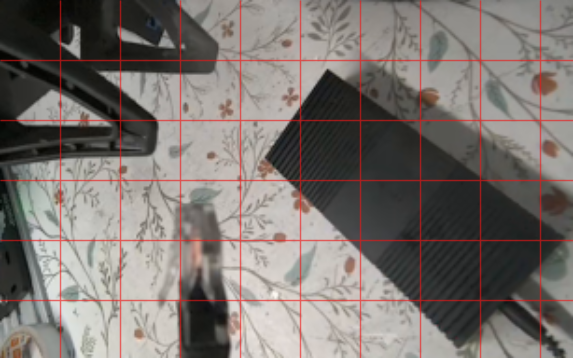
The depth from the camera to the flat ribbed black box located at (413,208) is 24.3 centimeters.
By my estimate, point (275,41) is 32.4 centimeters from the camera.
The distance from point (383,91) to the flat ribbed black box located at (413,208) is 7.7 centimeters.
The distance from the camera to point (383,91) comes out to 28.5 centimeters.
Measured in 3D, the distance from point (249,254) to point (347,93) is 12.4 centimeters.
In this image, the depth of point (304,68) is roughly 31.1 centimeters.
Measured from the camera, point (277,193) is 30.8 centimeters away.
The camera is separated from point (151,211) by 36.1 centimeters.
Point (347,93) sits 26.5 centimeters from the camera.
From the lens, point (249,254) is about 31.2 centimeters away.
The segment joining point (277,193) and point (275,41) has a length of 10.6 centimeters.
